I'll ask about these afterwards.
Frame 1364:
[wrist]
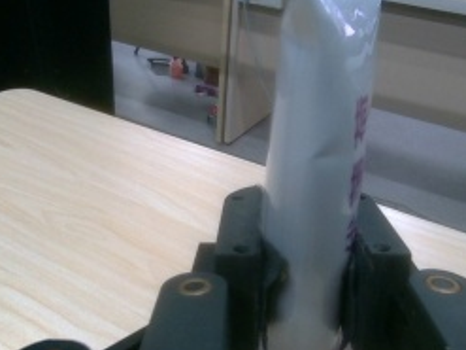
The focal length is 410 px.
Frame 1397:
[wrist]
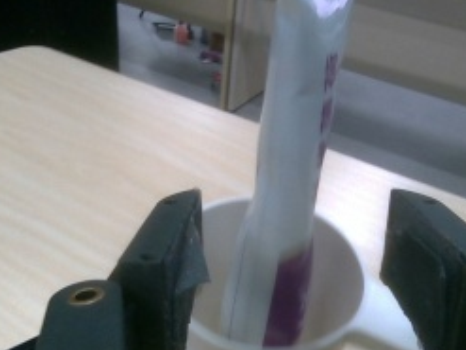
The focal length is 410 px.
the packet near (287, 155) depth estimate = 78 mm
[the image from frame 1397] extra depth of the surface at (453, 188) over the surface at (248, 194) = 1167 mm
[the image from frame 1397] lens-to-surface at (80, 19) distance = 1315 mm
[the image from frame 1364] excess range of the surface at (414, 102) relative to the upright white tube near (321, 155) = 1274 mm
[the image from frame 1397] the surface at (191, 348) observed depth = 136 mm
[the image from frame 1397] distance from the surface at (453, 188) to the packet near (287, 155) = 1651 mm
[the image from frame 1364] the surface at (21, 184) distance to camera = 350 mm
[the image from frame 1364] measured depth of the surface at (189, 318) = 61 mm
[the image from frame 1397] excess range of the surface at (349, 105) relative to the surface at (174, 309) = 1936 mm
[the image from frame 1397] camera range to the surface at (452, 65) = 1289 mm
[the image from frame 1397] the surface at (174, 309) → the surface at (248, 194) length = 265 mm
